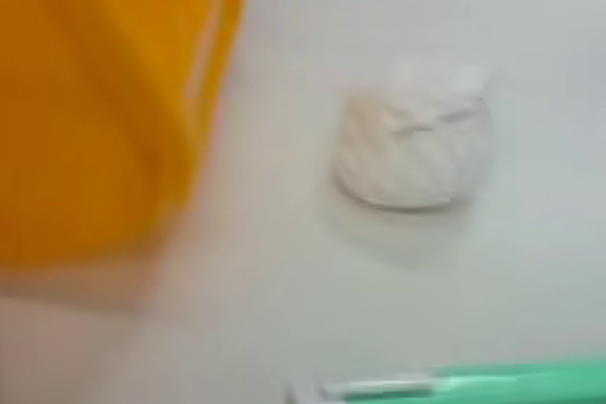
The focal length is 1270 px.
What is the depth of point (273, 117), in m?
0.423
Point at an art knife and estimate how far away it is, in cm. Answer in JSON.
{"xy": [521, 394], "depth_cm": 31.4}
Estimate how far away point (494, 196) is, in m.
0.404
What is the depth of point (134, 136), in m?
0.311
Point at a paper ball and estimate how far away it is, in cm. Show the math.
Pixel: (413, 138)
Edges: (337, 123), (492, 147)
Size in the image = √((492 − 337)² + (147 − 123)²) = 157 px
True size ≈ 5.2 cm
Depth = focal length × true size ÷ size in the image = 1270 × 5.2 ÷ 157 = 42.1 cm
